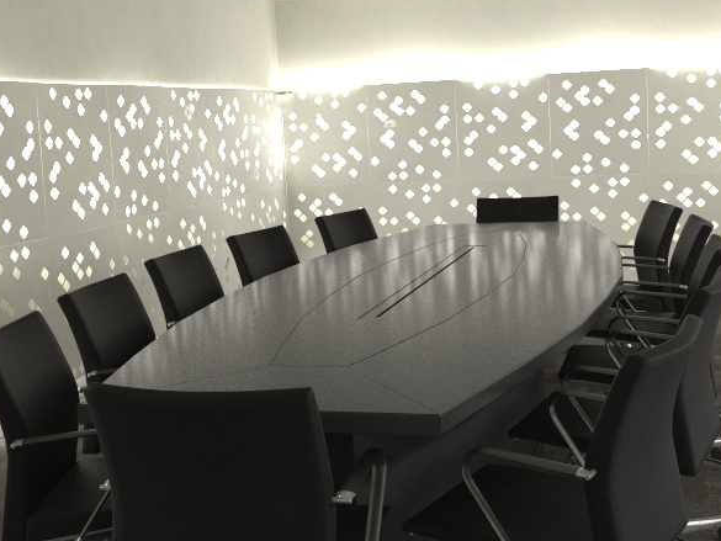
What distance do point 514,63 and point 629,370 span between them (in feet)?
17.6

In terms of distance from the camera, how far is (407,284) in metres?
3.50

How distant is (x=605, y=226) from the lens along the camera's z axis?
6876 mm

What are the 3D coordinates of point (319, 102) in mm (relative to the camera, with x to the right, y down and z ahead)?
(-278, -1145, 7415)

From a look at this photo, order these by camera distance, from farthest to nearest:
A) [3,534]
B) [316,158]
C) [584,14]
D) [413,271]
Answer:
[316,158] → [584,14] → [413,271] → [3,534]

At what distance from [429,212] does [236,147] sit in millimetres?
1397

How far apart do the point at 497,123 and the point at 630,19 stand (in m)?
1.04

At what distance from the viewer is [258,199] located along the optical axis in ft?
22.6

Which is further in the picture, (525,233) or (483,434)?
(525,233)

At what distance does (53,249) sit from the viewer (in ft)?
15.2

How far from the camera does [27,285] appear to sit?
446 centimetres

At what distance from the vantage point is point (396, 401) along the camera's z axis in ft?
6.79

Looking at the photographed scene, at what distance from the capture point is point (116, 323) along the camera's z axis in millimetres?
3202

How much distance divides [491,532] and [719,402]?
8.27 ft

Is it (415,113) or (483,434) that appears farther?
(415,113)

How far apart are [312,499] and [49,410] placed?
0.97m

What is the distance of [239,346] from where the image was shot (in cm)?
264

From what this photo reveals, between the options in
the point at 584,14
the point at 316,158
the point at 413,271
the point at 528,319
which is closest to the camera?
the point at 528,319

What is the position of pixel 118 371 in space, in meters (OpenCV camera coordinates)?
(-0.54, 0.22, 2.44)

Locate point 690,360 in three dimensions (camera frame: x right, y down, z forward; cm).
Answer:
(78, 21, 261)

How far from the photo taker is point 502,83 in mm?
6938

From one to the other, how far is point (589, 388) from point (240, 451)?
3.07 meters

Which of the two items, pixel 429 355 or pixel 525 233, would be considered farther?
pixel 525 233
